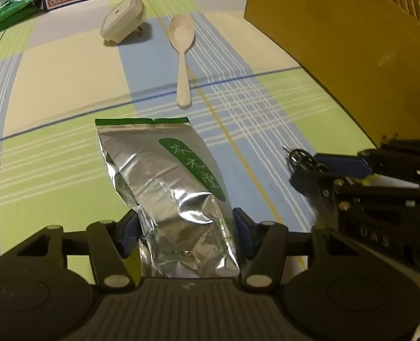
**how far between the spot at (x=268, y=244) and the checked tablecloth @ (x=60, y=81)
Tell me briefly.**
Close to 268 mm.

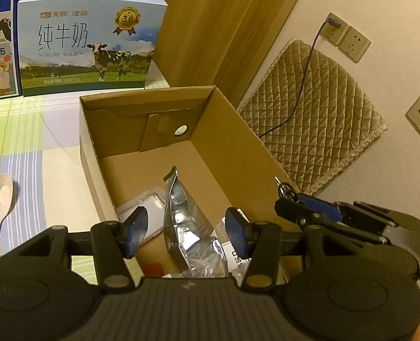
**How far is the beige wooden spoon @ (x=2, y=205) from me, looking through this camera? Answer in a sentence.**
The beige wooden spoon @ (x=2, y=205) sits about 244 mm away.

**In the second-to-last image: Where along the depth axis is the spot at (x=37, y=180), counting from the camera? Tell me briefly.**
Looks like 168 mm.

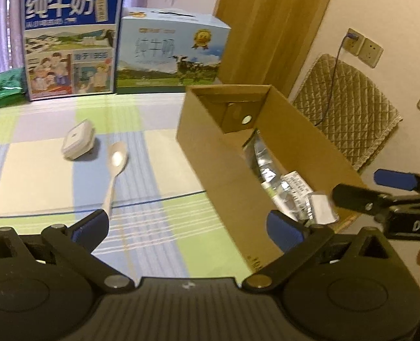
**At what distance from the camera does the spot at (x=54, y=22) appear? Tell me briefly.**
347 mm.

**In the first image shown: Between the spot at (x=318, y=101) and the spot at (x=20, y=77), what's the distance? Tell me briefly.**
About 377 mm, straight-line.

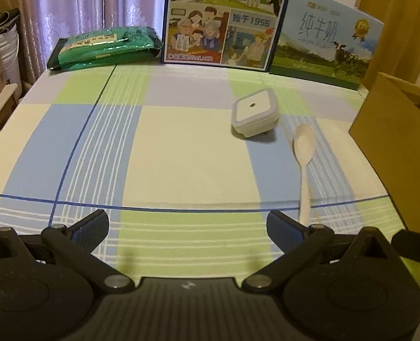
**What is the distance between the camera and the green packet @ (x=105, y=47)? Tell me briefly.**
Looks like 373 mm.

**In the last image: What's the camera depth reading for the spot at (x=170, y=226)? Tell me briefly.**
Approximately 227 mm.

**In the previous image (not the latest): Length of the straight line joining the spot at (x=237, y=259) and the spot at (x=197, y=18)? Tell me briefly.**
Somewhere around 554 mm.

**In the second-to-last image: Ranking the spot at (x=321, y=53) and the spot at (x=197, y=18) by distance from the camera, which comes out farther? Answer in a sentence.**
The spot at (x=321, y=53) lies farther out.

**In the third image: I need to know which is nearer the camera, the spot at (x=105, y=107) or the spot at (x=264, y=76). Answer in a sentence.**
The spot at (x=105, y=107) is closest.

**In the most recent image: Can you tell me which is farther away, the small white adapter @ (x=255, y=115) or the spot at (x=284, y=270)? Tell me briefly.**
The small white adapter @ (x=255, y=115).

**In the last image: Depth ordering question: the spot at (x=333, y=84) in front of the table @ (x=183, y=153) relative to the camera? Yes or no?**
No.

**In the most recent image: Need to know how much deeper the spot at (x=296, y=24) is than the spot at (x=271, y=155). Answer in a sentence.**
That's about 80 mm.

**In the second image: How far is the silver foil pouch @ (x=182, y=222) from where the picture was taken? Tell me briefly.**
Roughly 260 mm.

